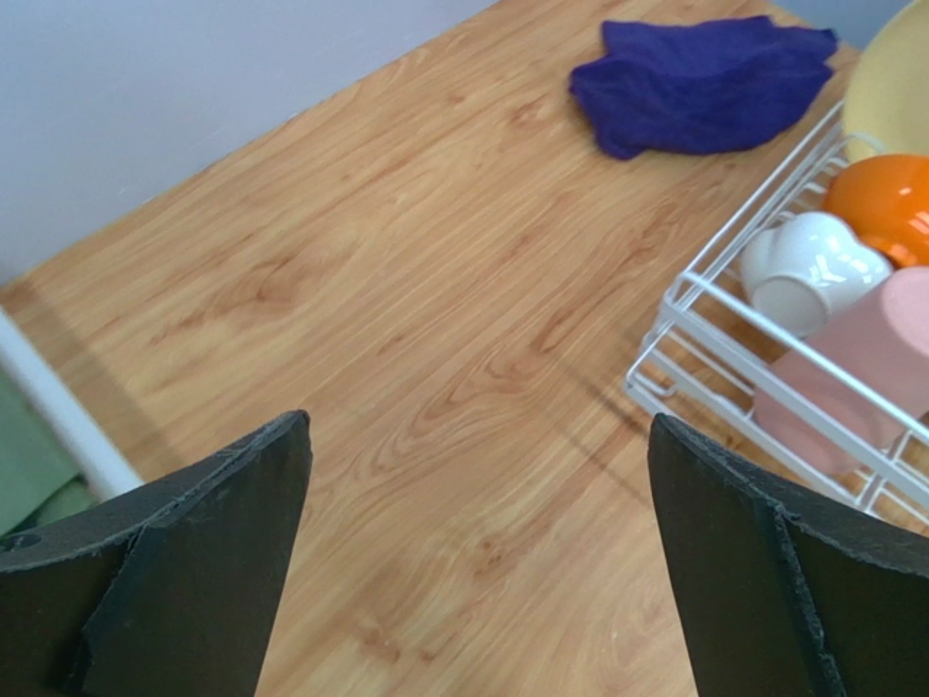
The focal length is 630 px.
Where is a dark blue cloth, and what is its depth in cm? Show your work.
Pixel: (698, 87)
Opposite edges: (572, 92), (823, 83)
Apparent size = √((823 - 572)² + (92 - 83)²) = 251 px
Real size ≈ 25.4 cm
Depth = focal length · real size / apparent size = 630 · 25.4 / 251 = 63.8 cm
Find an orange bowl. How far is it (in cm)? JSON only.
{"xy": [918, 209], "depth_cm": 38.6}
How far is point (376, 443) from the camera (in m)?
0.45
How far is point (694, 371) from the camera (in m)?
0.49
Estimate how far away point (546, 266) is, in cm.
53.6
